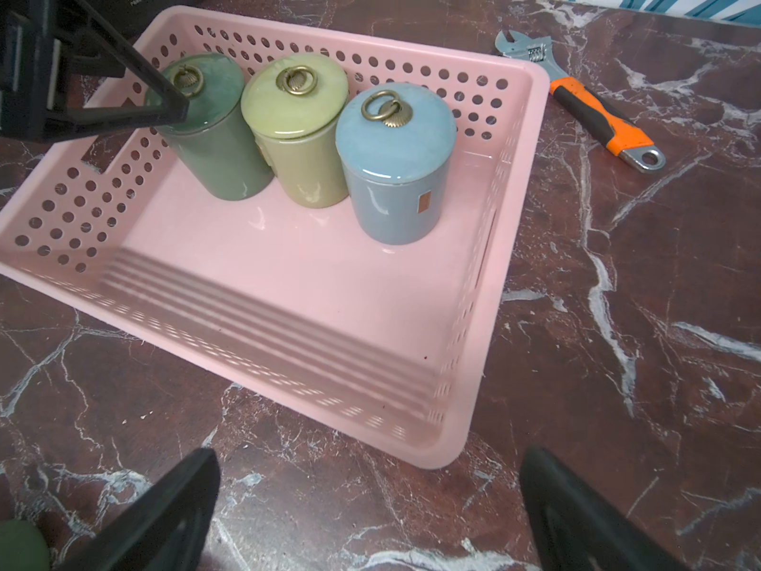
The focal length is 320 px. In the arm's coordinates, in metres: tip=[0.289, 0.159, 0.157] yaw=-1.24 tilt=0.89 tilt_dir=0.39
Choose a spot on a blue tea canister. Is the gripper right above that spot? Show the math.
Blue tea canister: pixel (395, 125)
Spot straight below the gripper: (379, 454)
Gap right in the picture ≈ 0.014 m
Gap up in the picture ≈ 0.173 m
Picture right, in the arm's axes = (cos(yaw), sin(yaw)) = (cos(-1.24), sin(-1.24)) = (0.325, -0.946)
Picture up, in the arm's axes = (-sin(yaw), cos(yaw)) = (0.946, 0.325)
Move = gap right * picture right + gap up * picture up = 0.014 * (0.325, -0.946) + 0.173 * (0.946, 0.325) = (0.168, 0.043) m
Target = tip + move = (0.289, 0.159) + (0.168, 0.043) = (0.457, 0.202) m
Length of the move = sqrt(0.168^2 + 0.043^2) = 0.173 m
Lined up (within 0.02 m)? 0.173 >= 0.02, so no
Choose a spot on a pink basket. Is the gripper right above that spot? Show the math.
Pink basket: pixel (348, 326)
Spot straight below the gripper: (379, 454)
Gap right in the picture ≈ -0.028 m
Gap up in the picture ≈ 0.082 m
Picture right, in the arm's axes = (cos(yaw), sin(yaw)) = (cos(-1.24), sin(-1.24)) = (0.325, -0.946)
Picture up, in the arm's axes = (-sin(yaw), cos(yaw)) = (0.946, 0.325)
Move = gap right * picture right + gap up * picture up = -0.028 * (0.325, -0.946) + 0.082 * (0.946, 0.325) = (0.068, 0.053) m
Target = tip + move = (0.289, 0.159) + (0.068, 0.053) = (0.357, 0.212) m
Length of the move = sqrt(0.068^2 + 0.053^2) = 0.086 m
Lined up (within 0.02 m)? 0.086 >= 0.02, so no
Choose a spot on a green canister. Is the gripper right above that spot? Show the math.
Green canister: pixel (211, 141)
Spot straight below the gripper: (379, 454)
Gap right in the picture ≈ -0.127 m
Gap up in the picture ≈ 0.199 m
Picture right, in the arm's axes = (cos(yaw), sin(yaw)) = (cos(-1.24), sin(-1.24)) = (0.325, -0.946)
Picture up, in the arm's axes = (-sin(yaw), cos(yaw)) = (0.946, 0.325)
Move = gap right * picture right + gap up * picture up = -0.127 * (0.325, -0.946) + 0.199 * (0.946, 0.325) = (0.147, 0.185) m
Target = tip + move = (0.289, 0.159) + (0.147, 0.185) = (0.436, 0.344) m
Length of the move = sqrt(0.147^2 + 0.185^2) = 0.236 m
Lined up (within 0.02 m)? 0.236 >= 0.02, so no
